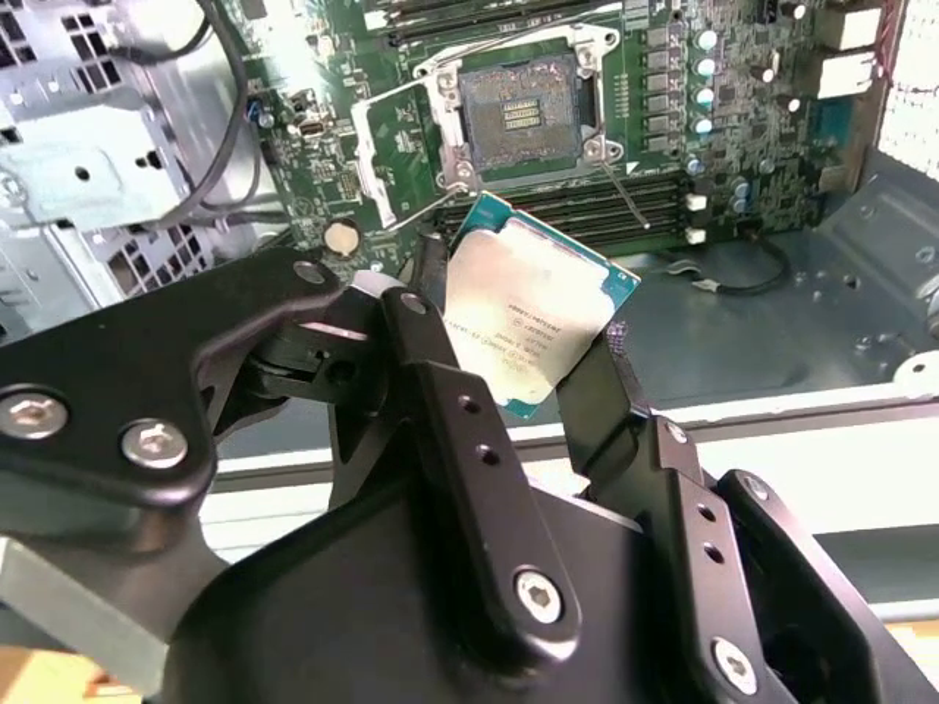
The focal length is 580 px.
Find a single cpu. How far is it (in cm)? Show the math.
Location: (546, 286)
Edge pixels: (447, 268), (585, 351)
Span in the image = sqrt((585 - 447)**2 + (351 - 268)**2) = 161 px
Physical span ~ 4.3 cm
Depth = focal length * physical span / span in the image = 580 * 4.3 / 161 = 15.5 cm
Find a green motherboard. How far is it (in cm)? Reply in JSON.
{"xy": [734, 88], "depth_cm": 29.3}
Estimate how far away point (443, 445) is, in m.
0.077
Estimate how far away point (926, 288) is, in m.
0.218
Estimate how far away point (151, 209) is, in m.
0.252
